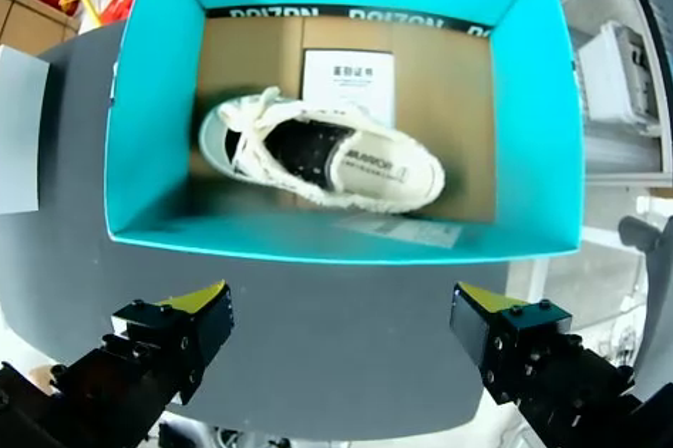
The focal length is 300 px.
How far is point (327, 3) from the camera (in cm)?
31.0
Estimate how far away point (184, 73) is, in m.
0.304
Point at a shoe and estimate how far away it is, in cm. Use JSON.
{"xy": [335, 158], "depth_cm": 25.6}
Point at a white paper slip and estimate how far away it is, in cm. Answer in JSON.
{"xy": [340, 77], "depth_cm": 34.4}
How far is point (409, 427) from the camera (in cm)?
35.6
